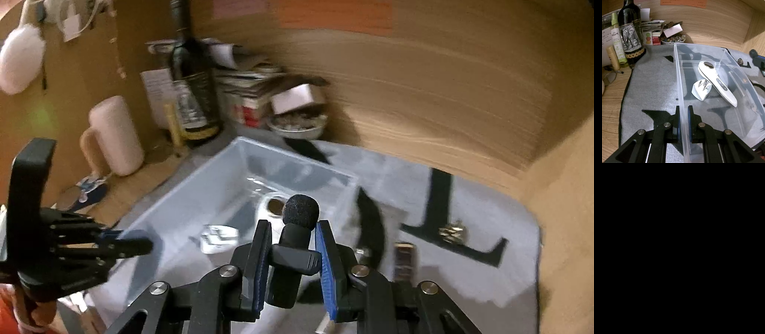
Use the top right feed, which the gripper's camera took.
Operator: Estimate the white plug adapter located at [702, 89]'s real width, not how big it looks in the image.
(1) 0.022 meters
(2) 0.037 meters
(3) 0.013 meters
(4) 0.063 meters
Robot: 2
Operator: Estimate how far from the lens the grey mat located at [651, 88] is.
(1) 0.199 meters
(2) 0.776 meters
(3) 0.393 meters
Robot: 1
